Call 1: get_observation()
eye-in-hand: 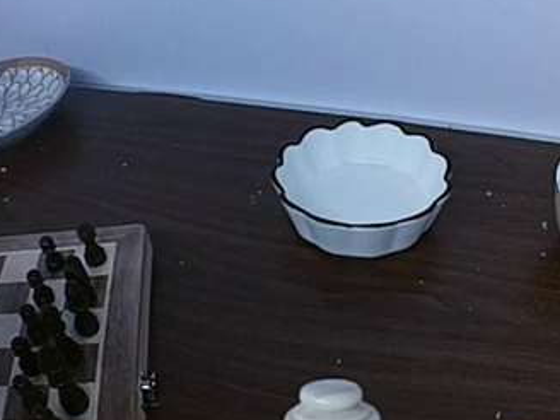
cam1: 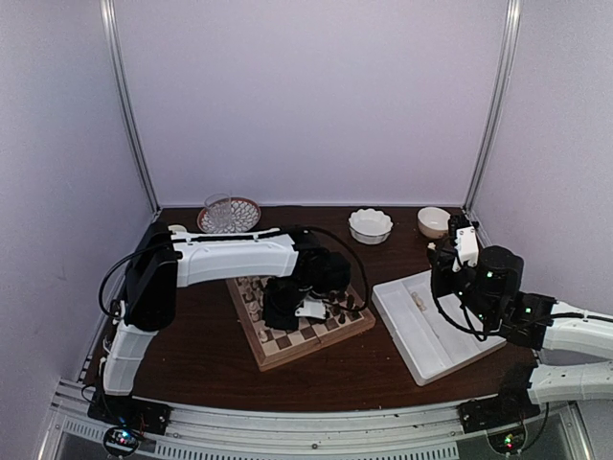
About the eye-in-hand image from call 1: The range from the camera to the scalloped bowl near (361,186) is 48.8 cm.
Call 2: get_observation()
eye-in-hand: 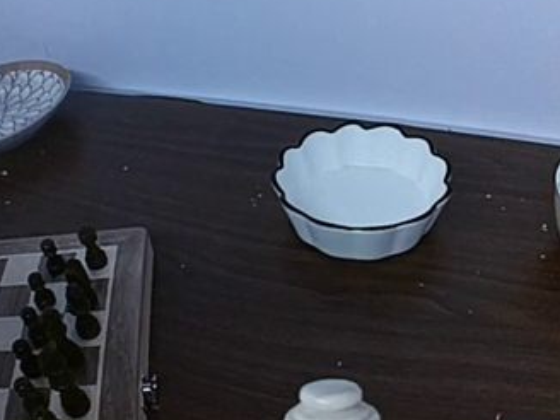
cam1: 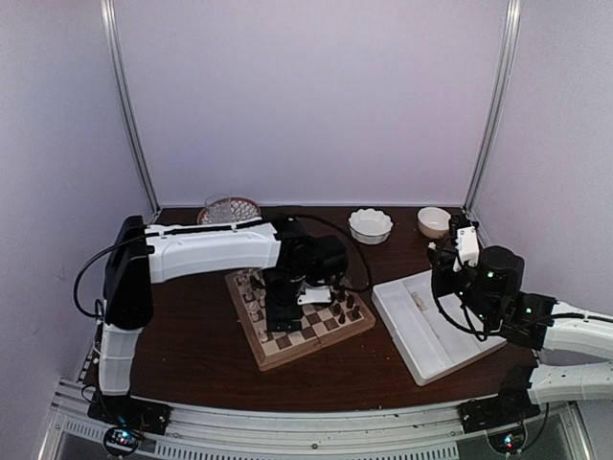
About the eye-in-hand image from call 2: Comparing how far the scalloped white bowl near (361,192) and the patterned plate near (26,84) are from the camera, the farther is the patterned plate.
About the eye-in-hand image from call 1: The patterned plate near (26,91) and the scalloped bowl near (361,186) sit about 44.3 cm from each other.
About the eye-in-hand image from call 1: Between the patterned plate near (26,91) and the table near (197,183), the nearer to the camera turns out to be the table.
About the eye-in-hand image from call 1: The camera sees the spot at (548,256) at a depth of 41.9 cm.
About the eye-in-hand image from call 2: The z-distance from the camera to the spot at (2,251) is 43.1 cm.
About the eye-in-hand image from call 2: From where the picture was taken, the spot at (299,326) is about 39.3 cm away.
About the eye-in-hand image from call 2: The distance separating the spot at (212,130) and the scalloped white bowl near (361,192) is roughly 19.0 cm.
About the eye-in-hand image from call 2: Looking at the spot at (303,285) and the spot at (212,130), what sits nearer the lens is the spot at (303,285).
